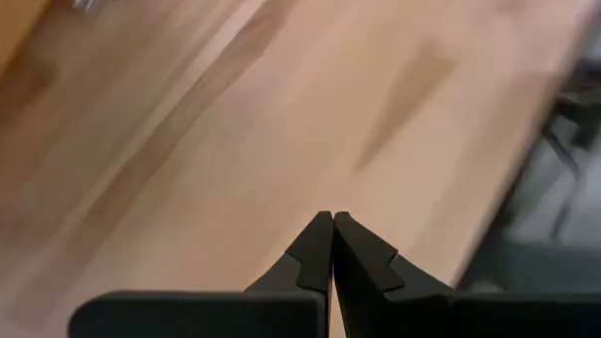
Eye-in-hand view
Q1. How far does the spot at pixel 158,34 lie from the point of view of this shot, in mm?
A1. About 166 mm.

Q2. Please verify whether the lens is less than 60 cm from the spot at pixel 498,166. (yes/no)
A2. Yes

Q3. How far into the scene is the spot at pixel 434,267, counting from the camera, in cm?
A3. Close to 24.9 cm.

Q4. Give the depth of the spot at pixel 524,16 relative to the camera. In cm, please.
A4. 28.7 cm or so.

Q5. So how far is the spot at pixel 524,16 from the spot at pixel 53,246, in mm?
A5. Best guess: 390 mm.

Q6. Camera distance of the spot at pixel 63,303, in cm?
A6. That's 15.1 cm.

